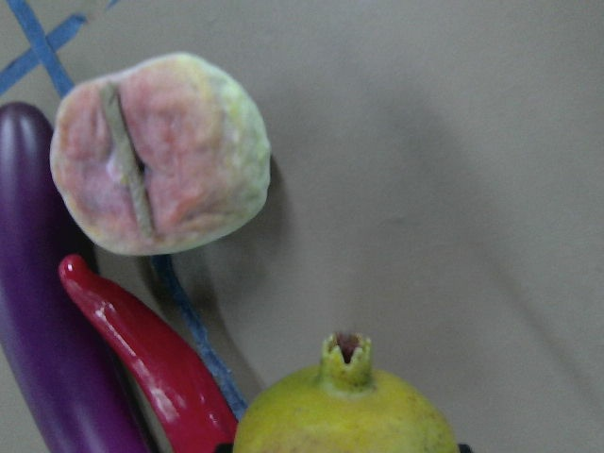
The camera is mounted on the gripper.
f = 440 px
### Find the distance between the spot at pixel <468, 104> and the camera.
191 mm

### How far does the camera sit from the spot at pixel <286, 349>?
209 mm

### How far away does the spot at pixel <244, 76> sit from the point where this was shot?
208 mm

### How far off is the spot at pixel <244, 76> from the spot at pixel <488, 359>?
171 mm

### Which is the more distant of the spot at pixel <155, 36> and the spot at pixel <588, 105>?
The spot at pixel <155, 36>

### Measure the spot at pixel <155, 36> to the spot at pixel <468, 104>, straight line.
153 mm

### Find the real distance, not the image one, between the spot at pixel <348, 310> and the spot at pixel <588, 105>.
135 mm

